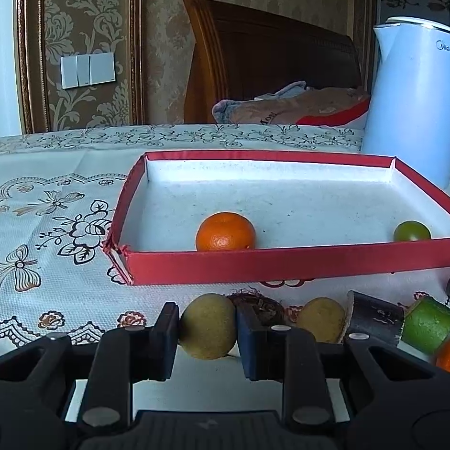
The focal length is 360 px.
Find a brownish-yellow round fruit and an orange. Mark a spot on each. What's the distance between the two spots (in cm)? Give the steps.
Brownish-yellow round fruit: pixel (206, 324), depth: about 14.0 cm
Orange: pixel (222, 232), depth: about 24.8 cm
Gap in the image plane: about 3.7 cm
Depth gap = 24.8 - 14.0 = 10.8 cm
Distance = sqrt(gap in the image plane^2 + depth gap^2) = sqrt(3.7^2 + 10.8^2) = 11.4 cm
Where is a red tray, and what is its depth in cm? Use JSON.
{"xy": [325, 214], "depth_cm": 34.1}
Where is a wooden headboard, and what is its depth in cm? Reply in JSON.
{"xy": [248, 52], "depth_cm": 133.0}
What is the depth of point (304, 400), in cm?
6.6
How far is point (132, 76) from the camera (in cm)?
103.0
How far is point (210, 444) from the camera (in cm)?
5.3
